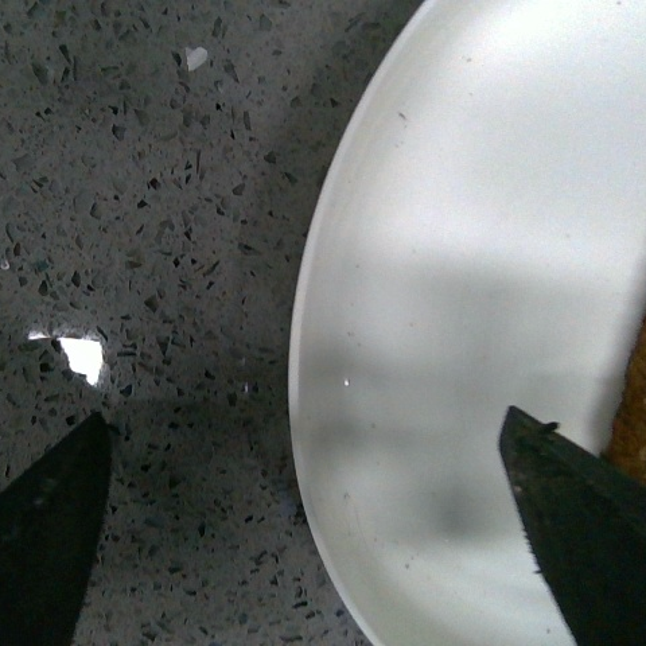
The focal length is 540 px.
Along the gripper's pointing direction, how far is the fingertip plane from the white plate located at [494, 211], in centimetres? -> 2.6 centimetres
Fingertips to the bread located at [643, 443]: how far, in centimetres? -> 7.4 centimetres
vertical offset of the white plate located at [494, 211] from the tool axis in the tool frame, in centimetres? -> 3.4 centimetres up
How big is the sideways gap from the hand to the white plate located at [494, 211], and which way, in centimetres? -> 4.0 centimetres right
